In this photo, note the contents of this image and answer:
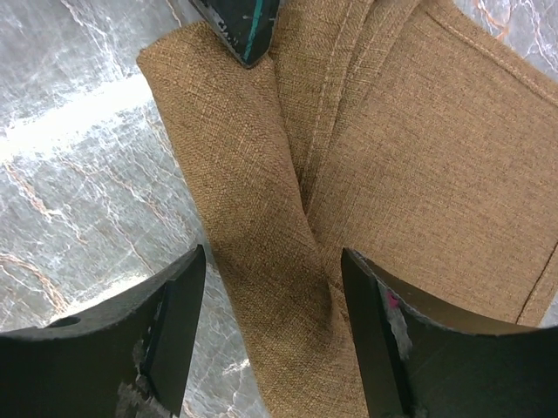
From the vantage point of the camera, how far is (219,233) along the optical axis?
14.4 cm

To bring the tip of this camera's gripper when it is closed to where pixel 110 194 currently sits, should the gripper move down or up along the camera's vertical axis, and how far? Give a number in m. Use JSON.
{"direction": "up", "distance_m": 0.027}

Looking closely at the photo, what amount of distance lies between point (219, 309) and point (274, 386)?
0.140 ft

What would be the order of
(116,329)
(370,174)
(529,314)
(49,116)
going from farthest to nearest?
(529,314) > (370,174) > (49,116) > (116,329)

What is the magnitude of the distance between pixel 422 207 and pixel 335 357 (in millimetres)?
88

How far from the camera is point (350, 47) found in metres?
0.159

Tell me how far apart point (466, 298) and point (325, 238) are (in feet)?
0.313

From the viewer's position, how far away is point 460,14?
16.8 cm

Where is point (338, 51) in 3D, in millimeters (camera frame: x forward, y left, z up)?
(158, -29, 74)

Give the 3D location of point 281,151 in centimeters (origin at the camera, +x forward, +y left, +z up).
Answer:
(14.4, -0.2, 2.5)

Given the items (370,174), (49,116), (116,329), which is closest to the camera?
(116,329)

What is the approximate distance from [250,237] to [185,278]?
0.035 metres

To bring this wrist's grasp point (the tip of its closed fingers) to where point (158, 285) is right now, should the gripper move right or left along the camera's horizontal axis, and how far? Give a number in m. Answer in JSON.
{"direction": "left", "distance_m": 0.034}

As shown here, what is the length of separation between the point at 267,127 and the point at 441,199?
10.4cm

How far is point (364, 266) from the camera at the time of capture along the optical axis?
0.390 ft

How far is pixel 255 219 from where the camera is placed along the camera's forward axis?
141mm

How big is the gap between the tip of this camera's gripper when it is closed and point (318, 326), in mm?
37

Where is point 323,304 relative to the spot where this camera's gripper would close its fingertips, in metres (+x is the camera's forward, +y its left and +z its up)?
(0.003, -0.023, -0.021)

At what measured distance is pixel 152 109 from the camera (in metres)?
0.145

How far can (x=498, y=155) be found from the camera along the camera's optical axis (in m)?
0.185

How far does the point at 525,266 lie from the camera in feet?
0.655

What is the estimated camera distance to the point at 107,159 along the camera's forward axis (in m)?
0.144

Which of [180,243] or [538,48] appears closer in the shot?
[180,243]

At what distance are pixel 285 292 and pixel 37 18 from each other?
0.148m

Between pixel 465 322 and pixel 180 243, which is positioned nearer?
pixel 465 322

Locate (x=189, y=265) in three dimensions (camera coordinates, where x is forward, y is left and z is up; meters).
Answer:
(0.124, 0.032, -0.020)
